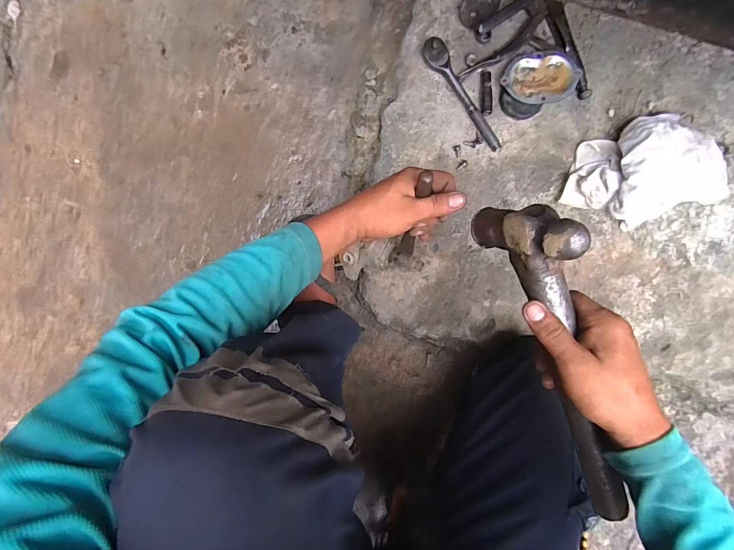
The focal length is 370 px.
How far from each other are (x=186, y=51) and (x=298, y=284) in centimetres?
53.2

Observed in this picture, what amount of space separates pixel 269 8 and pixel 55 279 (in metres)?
0.606

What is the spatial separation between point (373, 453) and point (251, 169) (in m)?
0.548

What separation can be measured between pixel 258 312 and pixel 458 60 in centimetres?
49.9

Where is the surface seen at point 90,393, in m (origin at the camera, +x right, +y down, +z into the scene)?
(-0.176, 0.076, 0.236)

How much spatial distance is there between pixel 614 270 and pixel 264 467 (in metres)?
0.618

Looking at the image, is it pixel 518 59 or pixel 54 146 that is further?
pixel 54 146

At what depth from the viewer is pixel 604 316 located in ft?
1.018

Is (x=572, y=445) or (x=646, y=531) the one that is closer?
(x=646, y=531)

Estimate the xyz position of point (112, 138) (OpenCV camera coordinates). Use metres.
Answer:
(-0.445, -0.239, 0.647)

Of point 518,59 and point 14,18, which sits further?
point 14,18

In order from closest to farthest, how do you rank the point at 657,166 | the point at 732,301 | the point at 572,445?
the point at 572,445 < the point at 657,166 < the point at 732,301

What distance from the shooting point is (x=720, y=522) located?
254 millimetres

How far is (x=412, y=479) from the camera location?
64.0 cm

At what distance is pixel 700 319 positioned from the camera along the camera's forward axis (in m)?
0.593

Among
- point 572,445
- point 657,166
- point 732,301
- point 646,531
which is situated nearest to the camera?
point 646,531

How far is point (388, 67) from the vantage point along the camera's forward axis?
2.056 ft

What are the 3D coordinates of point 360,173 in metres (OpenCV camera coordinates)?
(-0.010, -0.176, 0.637)

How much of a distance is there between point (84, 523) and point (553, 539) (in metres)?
0.447

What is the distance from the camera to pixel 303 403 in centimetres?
20.9

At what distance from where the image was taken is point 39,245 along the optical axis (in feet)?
2.180

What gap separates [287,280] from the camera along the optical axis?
0.363 meters

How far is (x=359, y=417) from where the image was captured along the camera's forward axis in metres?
0.664
